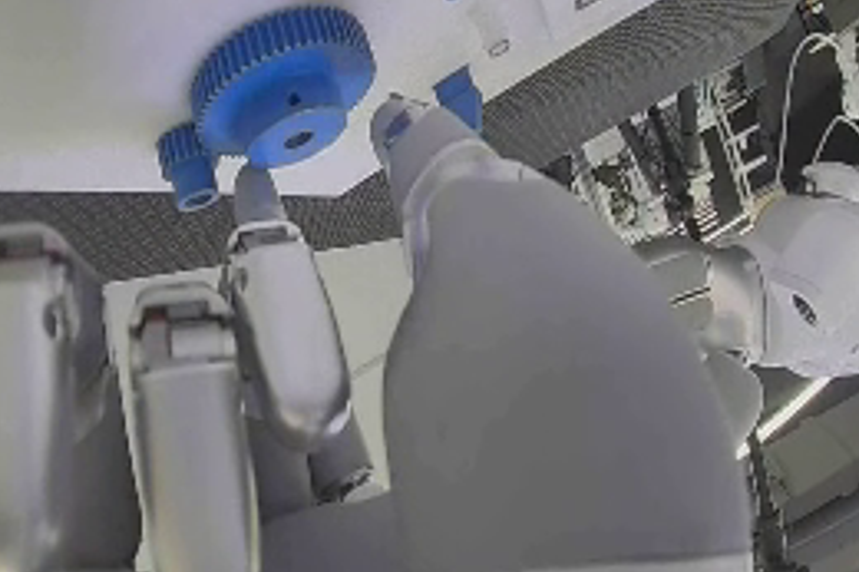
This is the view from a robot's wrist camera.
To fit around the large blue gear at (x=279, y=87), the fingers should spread 6 centimetres.
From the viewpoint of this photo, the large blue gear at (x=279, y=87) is 12 centimetres away.
